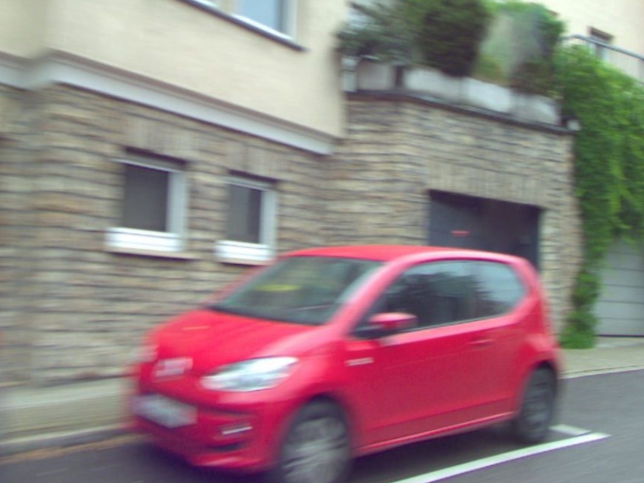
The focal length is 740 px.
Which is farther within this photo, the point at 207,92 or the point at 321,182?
the point at 321,182

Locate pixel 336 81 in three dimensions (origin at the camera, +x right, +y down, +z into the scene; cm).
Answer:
(16, -198, 974)

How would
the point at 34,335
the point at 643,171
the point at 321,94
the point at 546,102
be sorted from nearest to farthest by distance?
the point at 34,335 < the point at 321,94 < the point at 546,102 < the point at 643,171

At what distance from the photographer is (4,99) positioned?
665 cm

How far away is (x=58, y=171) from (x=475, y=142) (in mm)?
6154

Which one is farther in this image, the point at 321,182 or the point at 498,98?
the point at 498,98

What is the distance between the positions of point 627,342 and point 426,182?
13.8 feet

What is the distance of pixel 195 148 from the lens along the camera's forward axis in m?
8.02

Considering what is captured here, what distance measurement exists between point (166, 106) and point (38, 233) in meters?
1.92

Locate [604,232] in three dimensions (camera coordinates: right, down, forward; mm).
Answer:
(4139, -128, 11983)

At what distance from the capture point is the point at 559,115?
11829 mm

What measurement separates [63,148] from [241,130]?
2505 mm

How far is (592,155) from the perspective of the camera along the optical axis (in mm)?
12015

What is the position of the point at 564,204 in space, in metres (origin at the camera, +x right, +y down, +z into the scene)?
(3.50, -0.53, 11.76)

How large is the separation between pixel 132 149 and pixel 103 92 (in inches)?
26.9

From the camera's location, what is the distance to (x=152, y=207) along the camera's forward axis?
25.9ft

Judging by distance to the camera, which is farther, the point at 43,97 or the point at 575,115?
the point at 575,115

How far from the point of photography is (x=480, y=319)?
557 cm

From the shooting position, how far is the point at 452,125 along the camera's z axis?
1048cm

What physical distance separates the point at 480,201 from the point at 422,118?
74.1 inches

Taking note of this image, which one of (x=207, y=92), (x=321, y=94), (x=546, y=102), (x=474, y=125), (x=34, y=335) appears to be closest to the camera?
(x=34, y=335)

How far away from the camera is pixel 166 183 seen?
321 inches

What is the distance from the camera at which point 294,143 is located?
942 cm
